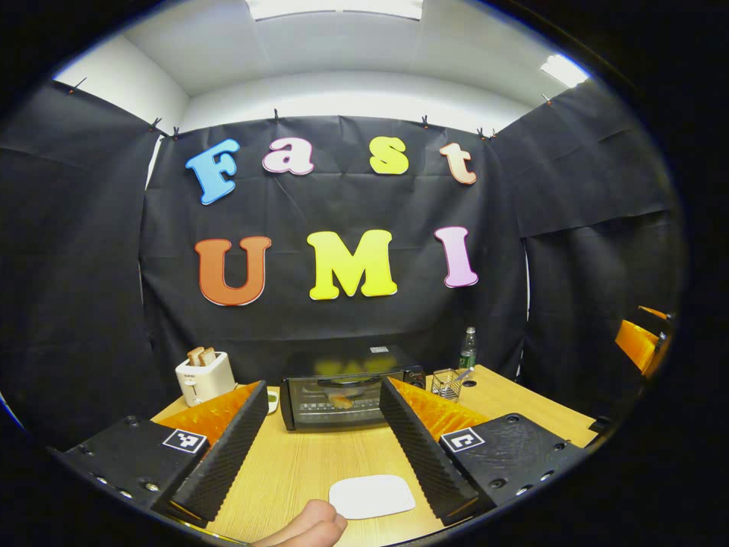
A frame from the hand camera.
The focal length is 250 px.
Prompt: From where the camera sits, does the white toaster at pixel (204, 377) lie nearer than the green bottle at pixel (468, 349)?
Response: Yes.

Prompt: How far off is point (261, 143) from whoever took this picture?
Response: About 34.2 inches.

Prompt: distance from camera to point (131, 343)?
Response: About 21.4 inches.

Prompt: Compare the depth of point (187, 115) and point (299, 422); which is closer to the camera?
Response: Point (299, 422).

